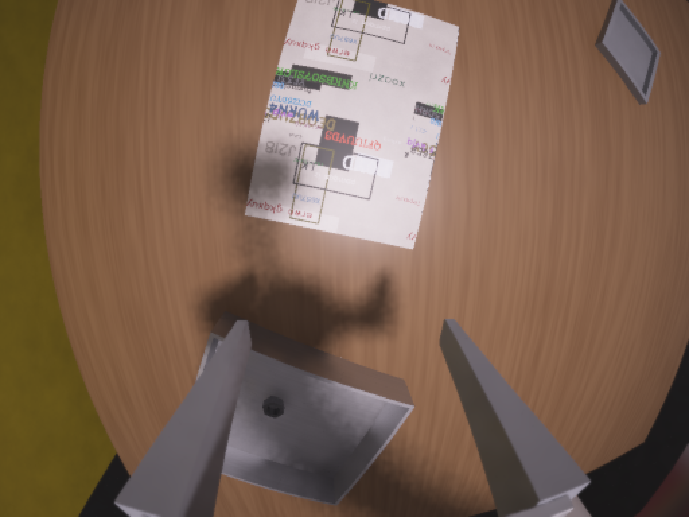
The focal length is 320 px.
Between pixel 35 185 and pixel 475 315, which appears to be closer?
pixel 475 315

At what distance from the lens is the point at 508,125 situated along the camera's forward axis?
251mm

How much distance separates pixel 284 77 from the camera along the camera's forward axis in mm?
213

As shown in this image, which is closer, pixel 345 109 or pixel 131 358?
pixel 345 109

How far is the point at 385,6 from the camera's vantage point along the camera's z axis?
0.665 ft

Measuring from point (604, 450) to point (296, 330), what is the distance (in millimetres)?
612

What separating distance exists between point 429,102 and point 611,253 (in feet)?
0.919

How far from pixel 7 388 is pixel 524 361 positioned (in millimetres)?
698

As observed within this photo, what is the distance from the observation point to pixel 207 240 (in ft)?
0.848

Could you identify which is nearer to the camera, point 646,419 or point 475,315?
point 475,315

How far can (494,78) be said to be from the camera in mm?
240

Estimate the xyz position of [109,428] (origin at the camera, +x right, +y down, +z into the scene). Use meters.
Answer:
(-0.305, 0.221, 0.302)

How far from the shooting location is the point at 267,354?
0.793ft

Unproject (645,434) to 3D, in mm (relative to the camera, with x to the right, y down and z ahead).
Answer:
(643, 375, 404)

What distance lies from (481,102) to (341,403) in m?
0.312

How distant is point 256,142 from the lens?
243 millimetres

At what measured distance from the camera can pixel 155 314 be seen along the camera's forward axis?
0.271 meters
